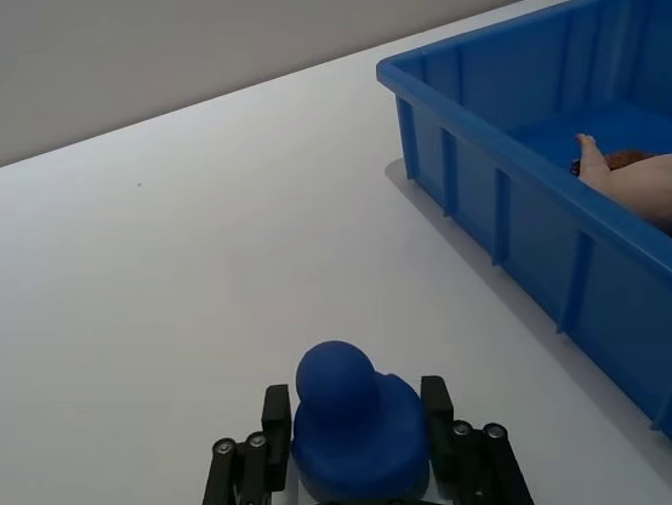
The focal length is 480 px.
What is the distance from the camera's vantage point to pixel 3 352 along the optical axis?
8.95 inches

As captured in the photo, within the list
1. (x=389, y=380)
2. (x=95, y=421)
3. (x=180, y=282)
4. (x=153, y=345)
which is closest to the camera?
(x=389, y=380)

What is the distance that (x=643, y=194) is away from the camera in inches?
7.12

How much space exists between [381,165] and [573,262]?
0.170 metres

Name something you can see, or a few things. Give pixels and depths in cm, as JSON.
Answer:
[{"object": "small blue toy", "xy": [352, 412], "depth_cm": 14.9}]

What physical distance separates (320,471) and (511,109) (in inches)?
9.57

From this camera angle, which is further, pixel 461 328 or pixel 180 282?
pixel 180 282

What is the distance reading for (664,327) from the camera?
0.132 meters

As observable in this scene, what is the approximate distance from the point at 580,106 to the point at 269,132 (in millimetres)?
223

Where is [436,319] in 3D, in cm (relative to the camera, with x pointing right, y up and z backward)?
(4.2, -2.8, -20.3)

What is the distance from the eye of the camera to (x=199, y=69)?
0.462 metres

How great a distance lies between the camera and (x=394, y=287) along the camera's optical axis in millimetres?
222

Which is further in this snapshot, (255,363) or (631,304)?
(255,363)

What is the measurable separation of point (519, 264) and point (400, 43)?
1.220 feet

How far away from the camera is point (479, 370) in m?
0.181

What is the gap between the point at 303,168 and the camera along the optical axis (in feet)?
1.059

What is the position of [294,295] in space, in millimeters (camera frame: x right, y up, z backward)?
(-20, -20, -228)

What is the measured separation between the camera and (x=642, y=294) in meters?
0.135
